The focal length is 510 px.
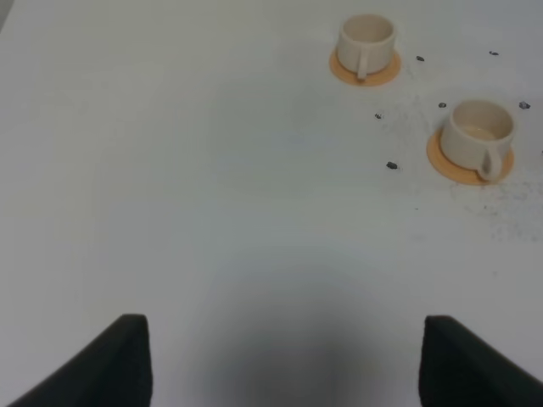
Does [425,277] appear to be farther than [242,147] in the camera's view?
No

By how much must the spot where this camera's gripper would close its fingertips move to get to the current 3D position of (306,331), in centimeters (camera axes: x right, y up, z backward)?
(1.8, -5.7, -23.6)

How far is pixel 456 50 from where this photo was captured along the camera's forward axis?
536 millimetres

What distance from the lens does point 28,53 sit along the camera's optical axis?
0.536m

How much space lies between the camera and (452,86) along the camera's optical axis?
1.658 ft

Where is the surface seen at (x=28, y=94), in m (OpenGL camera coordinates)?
(-0.239, 0.108, -0.501)

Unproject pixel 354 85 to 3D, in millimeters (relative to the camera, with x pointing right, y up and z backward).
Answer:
(77, 120, -508)

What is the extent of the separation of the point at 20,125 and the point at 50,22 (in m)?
0.156

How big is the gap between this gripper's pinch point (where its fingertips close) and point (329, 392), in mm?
233

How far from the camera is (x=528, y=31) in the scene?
552mm

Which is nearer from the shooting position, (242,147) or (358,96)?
(242,147)

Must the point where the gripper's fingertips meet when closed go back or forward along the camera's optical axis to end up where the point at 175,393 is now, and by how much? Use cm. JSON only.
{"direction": "forward", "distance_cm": 21.3}

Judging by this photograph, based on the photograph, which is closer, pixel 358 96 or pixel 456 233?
pixel 456 233

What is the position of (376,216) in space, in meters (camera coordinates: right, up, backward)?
(0.081, -0.008, -0.416)

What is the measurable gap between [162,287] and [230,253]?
5.6 centimetres

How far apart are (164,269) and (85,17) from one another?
0.338 metres

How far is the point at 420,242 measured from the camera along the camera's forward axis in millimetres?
401

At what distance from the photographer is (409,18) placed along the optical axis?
0.569 metres

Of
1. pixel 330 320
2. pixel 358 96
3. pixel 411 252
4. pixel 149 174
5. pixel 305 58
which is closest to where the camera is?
pixel 330 320

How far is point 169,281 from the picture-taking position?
382 mm

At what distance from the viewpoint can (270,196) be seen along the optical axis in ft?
1.405

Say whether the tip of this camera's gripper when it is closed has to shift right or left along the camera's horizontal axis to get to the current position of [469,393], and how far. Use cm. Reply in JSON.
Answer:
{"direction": "right", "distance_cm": 3.3}

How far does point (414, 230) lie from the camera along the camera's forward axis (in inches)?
16.07

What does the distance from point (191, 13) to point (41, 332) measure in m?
0.376

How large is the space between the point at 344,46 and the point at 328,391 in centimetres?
32.2

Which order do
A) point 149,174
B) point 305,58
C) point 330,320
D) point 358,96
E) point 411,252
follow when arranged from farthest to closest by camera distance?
point 305,58, point 358,96, point 149,174, point 411,252, point 330,320

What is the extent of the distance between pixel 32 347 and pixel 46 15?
0.387 m
